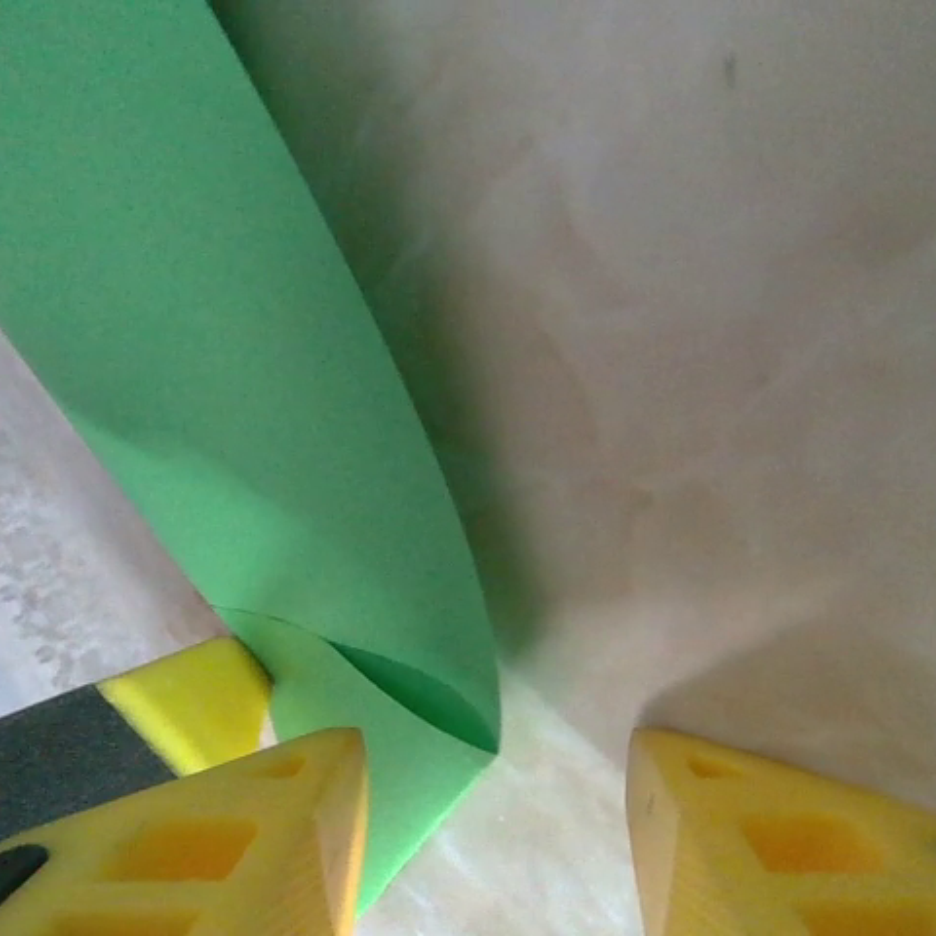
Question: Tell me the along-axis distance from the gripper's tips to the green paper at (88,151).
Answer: Around 4.0 cm forward.

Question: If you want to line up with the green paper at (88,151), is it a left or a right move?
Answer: left

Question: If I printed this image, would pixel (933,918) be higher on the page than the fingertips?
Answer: No.

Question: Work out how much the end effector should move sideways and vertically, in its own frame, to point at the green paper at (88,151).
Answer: Go 5.4 cm left and 6.7 cm up.

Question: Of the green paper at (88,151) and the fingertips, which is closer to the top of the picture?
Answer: The green paper at (88,151) is closer to the top edge than the fingertips.

